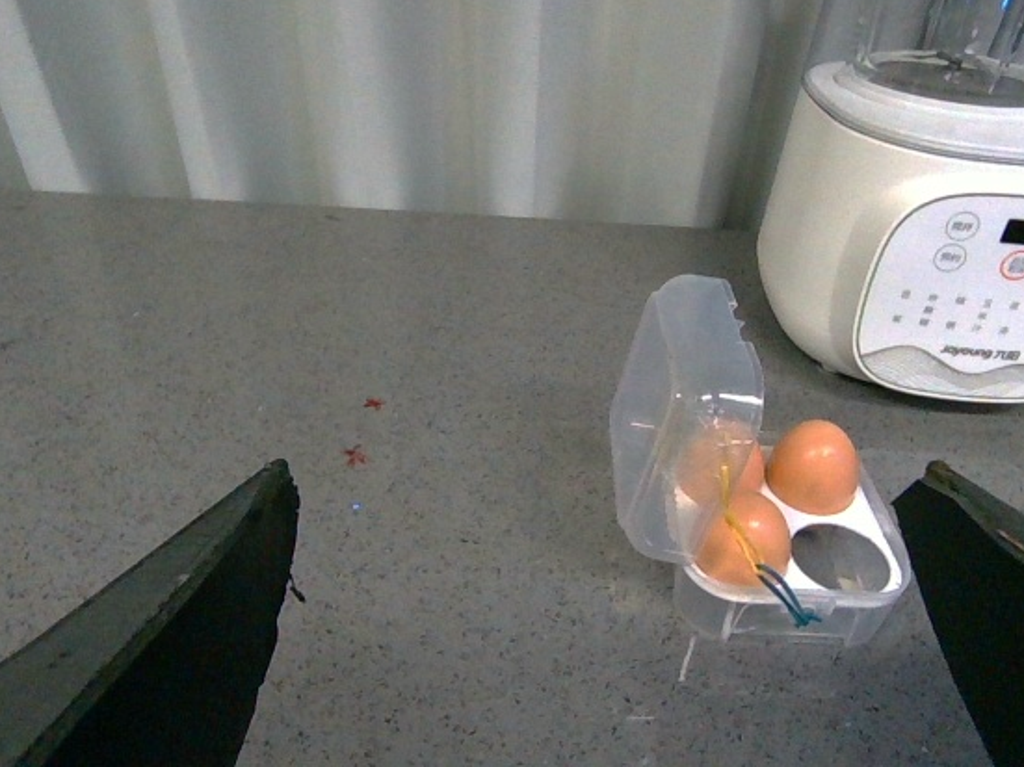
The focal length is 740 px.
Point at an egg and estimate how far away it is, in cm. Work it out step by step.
Position in the image: (813, 470)
Endpoints: (797, 507), (837, 425)
Span in the image = √((837 − 797)² + (507 − 425)²) = 91 px
True span ≈ 4.5 cm
Distance from the camera = focal length × true span ÷ span in the image = 740 × 4.5 ÷ 91 = 36.6 cm
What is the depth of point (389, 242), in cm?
65.0
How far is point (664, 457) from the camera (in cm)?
28.2
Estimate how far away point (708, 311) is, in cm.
29.2
